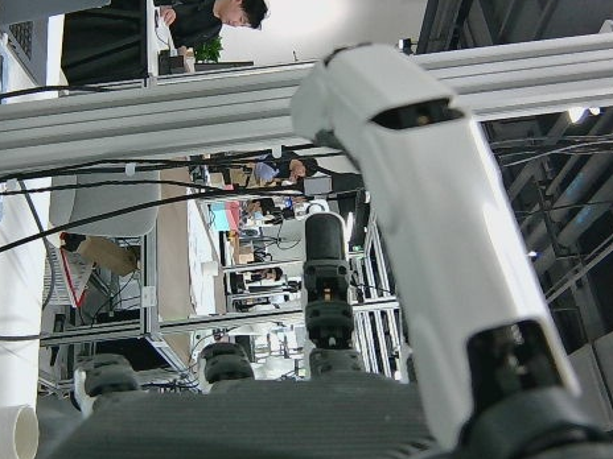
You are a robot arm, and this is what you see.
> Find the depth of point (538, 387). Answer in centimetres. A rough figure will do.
Point (538, 387) sits about 8 cm away.
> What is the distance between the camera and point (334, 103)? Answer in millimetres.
Estimated at 118 mm.
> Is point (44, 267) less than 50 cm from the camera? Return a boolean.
false
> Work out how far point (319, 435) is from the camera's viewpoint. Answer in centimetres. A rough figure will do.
Point (319, 435) sits about 9 cm away.
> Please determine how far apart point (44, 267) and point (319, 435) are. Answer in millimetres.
The distance is about 1263 mm.
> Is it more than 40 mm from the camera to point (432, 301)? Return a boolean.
true
